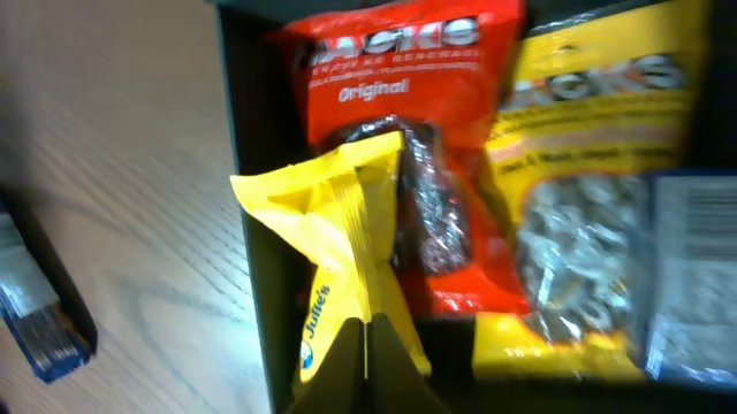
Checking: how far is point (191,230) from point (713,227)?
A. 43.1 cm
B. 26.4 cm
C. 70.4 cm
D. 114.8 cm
B
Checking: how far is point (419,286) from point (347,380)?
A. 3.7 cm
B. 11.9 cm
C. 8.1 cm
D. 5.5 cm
B
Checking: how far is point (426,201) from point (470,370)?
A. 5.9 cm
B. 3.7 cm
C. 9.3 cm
C
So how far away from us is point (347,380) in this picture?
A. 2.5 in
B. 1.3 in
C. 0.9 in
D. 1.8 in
A
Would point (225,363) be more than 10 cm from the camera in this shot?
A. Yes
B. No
A
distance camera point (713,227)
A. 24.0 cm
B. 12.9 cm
B
